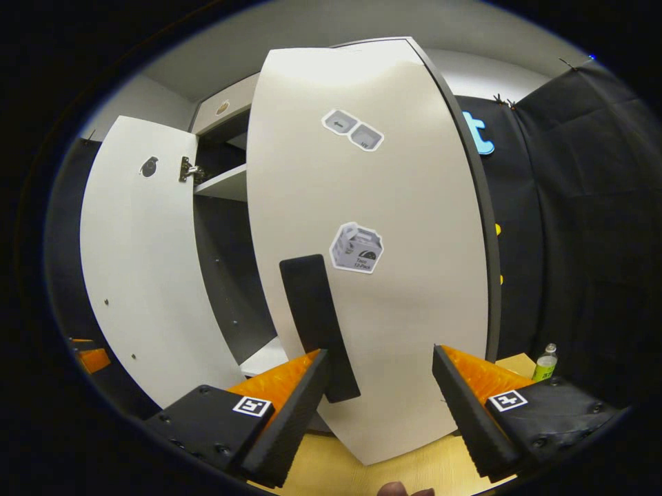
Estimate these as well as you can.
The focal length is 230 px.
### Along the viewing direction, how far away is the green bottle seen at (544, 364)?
29.5 centimeters

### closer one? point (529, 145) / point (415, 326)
Point (415, 326)

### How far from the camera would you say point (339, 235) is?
24.9 centimeters

